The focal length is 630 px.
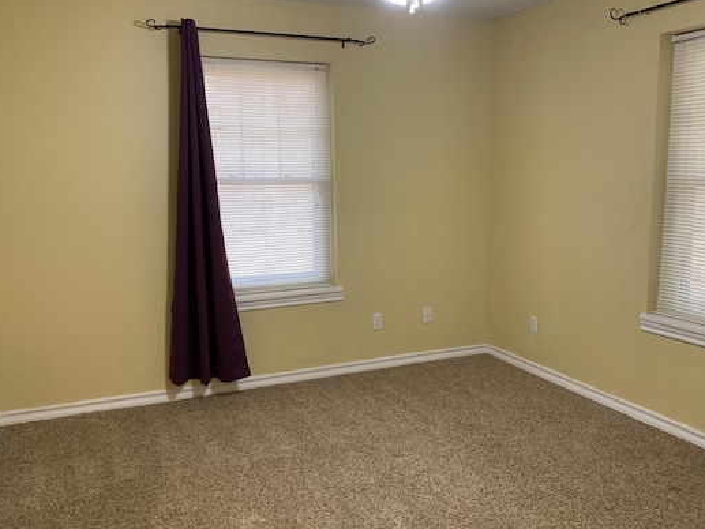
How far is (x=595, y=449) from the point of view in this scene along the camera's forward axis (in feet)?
9.84

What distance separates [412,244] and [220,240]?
1352mm

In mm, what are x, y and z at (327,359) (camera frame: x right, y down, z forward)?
(-160, 627, 4185)

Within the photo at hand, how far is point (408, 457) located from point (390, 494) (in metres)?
0.35

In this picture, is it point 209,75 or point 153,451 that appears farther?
point 209,75

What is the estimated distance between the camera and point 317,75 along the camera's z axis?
3980mm

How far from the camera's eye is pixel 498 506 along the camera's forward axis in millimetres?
2527

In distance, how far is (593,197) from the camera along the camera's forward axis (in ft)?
11.7

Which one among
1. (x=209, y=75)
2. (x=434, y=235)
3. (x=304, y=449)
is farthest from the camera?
(x=434, y=235)

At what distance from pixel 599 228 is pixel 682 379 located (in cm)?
94

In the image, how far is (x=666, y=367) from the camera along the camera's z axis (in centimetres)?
317

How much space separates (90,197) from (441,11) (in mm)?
2442

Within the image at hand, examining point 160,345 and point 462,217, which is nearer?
point 160,345

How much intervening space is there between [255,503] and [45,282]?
5.82 ft

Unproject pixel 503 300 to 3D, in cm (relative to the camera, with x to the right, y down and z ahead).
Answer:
(108, 26, 443)

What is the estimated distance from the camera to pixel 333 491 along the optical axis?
2.69 m

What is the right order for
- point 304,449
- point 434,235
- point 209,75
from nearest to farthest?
point 304,449
point 209,75
point 434,235

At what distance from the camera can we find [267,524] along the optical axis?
246 cm

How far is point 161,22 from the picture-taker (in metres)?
3.54

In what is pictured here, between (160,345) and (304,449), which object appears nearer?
(304,449)

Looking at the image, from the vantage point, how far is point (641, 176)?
10.6 ft

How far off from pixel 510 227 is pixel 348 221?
1.14m

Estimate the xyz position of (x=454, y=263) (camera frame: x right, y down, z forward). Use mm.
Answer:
(733, -5, 4476)
